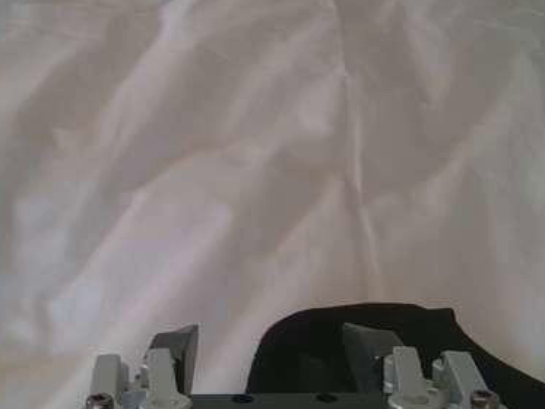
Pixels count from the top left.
how far is it the spot at pixel x=354, y=181 to the duvet @ x=211, y=116
Answer:
approx. 119 mm
i need the depth for the duvet @ x=211, y=116
Answer:
approx. 439 mm
Say the depth of the spot at pixel x=75, y=308.
Answer:
approx. 290 mm
Say the depth of the spot at pixel x=354, y=181.
Answer:
approx. 413 mm
How much distance separates the camera from the spot at pixel x=16, y=339?
Answer:
approx. 274 mm
Which one is more in the foreground, the spot at pixel x=238, y=234 or the spot at pixel x=275, y=170?
Answer:
the spot at pixel x=238, y=234
Tell me the distance from the viewpoint to the spot at pixel x=496, y=16.
Answer:
approx. 790 mm
Report the depth value at the spot at pixel x=2, y=161.
Answer:
approx. 343 mm
